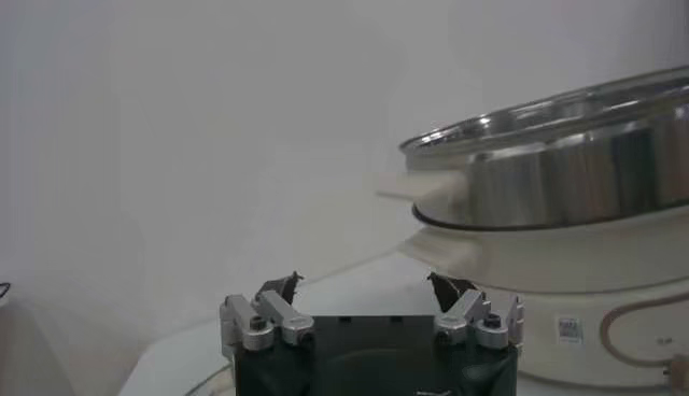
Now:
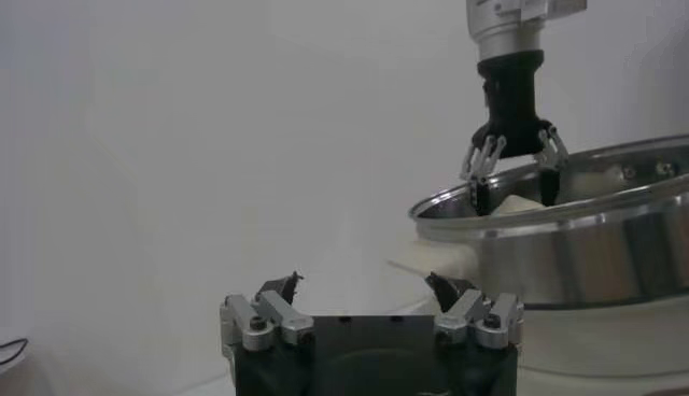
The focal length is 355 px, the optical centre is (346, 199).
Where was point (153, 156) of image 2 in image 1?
[132, 99]
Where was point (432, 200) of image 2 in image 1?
[422, 138]
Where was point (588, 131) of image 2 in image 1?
[576, 85]
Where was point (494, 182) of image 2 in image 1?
[486, 122]
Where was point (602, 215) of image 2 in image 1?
[590, 133]
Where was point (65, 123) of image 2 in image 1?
[32, 59]
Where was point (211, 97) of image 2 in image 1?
[192, 37]
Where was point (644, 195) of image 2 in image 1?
[633, 111]
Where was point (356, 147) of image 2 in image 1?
[344, 95]
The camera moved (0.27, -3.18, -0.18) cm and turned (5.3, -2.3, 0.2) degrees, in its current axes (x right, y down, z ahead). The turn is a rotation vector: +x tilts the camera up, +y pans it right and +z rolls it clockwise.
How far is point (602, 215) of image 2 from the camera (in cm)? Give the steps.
Match in image 1: (590, 133)
Lens distortion: small
Corrected for the turn = (590, 133) rotated by (-5.3, 2.3, -0.2) degrees = (608, 164)
Shift in y = 164 - 215 = -51 px
Pixels from centre = 164 - 199 = -35 px
Depth = (focal length · move down - pixels from centre · move ahead) / shift = (355 · (-3.18) - (-35) · (-0.18)) / (-51) = (-1128.9 - 6.3) / (-51) = -1135.2 / (-51) = 22.3 cm
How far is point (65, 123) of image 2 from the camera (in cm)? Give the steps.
Match in image 1: (32, 59)
Lens distortion: small
Corrected for the turn = (32, 59) rotated by (-5.3, 2.3, -0.2) degrees = (65, 101)
Shift in y = 101 - 123 = -22 px
Pixels from centre = 101 - 199 = -98 px
Depth = (focal length · move down - pixels from centre · move ahead) / shift = (355 · (-3.18) - (-98) · (-0.18)) / (-22) = (-1128.9 - 17.64) / (-22) = -1146.54 / (-22) = 52.1 cm
